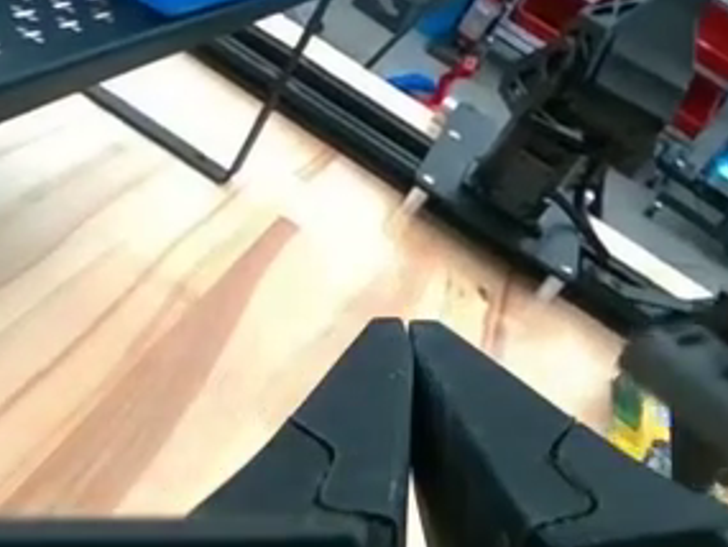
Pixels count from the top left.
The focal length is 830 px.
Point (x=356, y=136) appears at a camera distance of 564 millimetres.
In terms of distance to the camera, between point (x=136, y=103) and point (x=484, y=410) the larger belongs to point (x=136, y=103).
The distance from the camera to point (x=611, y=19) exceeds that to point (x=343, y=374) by 397 millimetres.
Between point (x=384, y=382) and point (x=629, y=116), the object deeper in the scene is point (x=629, y=116).
